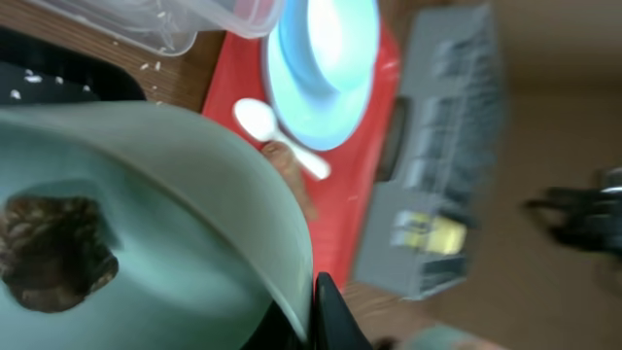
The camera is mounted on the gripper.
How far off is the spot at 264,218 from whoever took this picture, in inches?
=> 3.2 inches
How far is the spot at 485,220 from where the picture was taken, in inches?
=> 40.0 inches
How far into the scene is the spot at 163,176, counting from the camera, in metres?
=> 0.065 metres
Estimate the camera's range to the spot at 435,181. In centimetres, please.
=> 47.8 centimetres
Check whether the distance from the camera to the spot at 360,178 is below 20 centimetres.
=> no
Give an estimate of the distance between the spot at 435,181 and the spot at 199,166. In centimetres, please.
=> 45.7 centimetres
